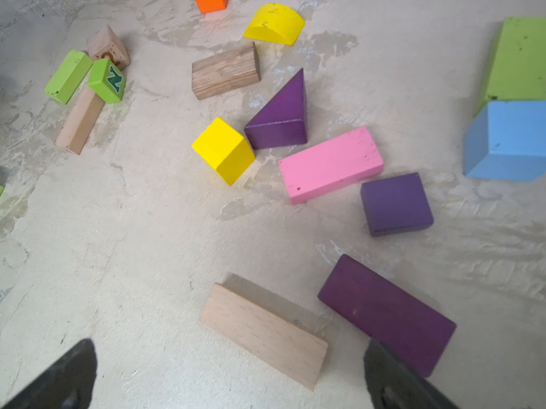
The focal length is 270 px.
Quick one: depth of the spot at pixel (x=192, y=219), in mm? It's 213 mm away.
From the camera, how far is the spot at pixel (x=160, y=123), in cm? 25 cm.
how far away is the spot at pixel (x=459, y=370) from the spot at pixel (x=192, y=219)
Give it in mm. Estimated: 182 mm.
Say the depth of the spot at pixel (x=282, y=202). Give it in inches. I'd estimate 8 in.
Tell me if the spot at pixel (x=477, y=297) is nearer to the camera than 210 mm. Yes
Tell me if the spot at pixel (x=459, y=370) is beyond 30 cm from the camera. No
